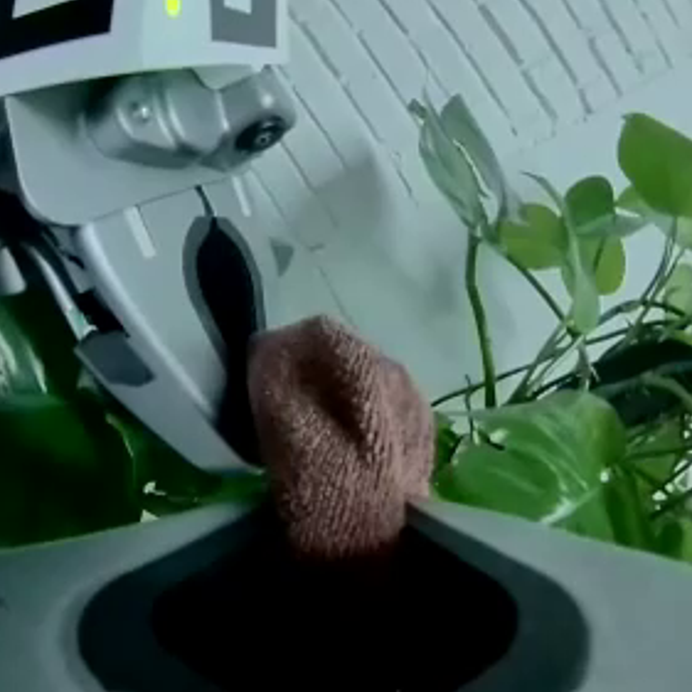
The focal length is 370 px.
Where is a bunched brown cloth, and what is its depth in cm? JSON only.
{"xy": [336, 442], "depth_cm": 6.9}
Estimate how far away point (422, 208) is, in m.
0.567
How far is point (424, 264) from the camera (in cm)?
59.2
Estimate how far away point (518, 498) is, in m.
0.122
